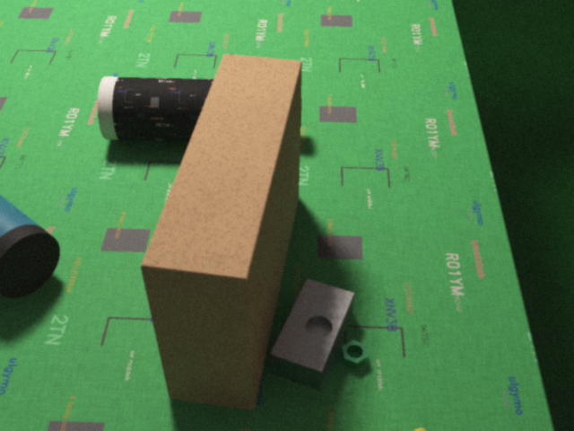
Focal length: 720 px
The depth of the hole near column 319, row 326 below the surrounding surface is 0.007 m.
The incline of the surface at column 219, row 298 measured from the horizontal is 90°.
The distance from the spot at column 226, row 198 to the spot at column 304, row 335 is 0.143 m.
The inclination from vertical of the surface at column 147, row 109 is 38°.
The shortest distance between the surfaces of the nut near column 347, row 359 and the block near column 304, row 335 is 0.004 m.
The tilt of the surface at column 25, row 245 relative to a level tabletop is 90°.
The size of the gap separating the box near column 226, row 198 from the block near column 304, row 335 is 0.007 m.
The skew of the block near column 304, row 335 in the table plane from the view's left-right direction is 68°.
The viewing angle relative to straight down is 44°.
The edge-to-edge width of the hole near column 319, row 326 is 0.021 m.
